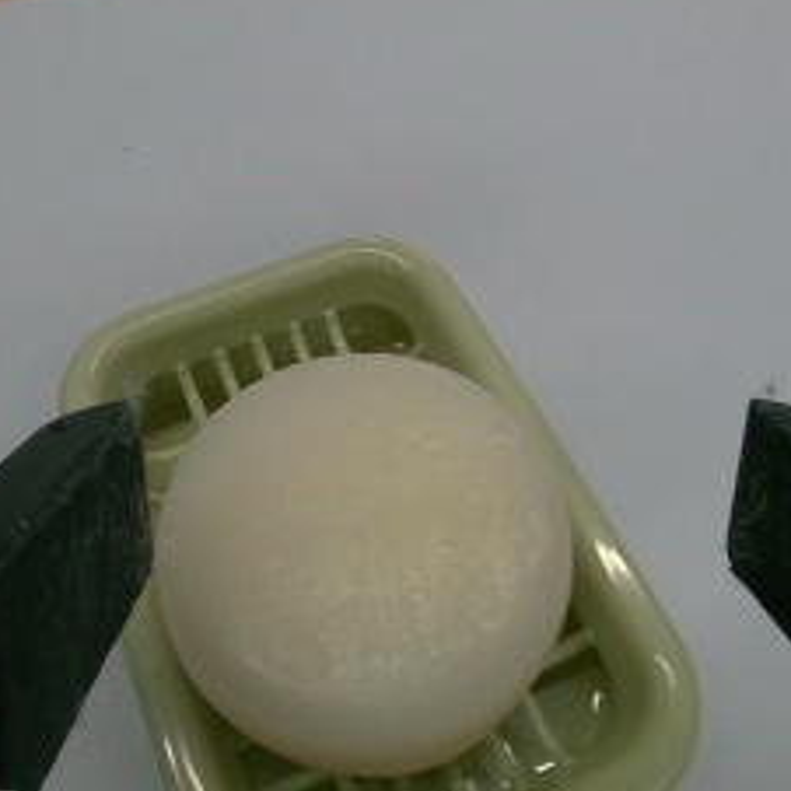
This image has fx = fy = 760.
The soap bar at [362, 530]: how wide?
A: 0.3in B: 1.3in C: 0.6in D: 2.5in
D
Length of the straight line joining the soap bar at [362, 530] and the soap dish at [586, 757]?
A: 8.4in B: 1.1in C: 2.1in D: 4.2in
C
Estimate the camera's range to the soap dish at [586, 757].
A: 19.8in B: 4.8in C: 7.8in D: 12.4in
B
